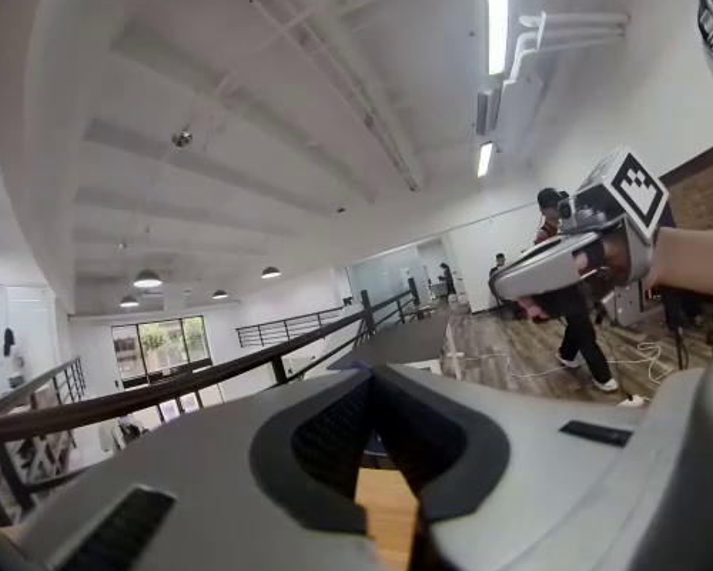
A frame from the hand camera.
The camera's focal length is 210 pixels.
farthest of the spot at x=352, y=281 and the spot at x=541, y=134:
spot at x=352, y=281
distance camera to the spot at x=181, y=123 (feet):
6
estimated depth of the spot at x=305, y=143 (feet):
10
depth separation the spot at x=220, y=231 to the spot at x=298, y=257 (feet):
6
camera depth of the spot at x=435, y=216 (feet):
17
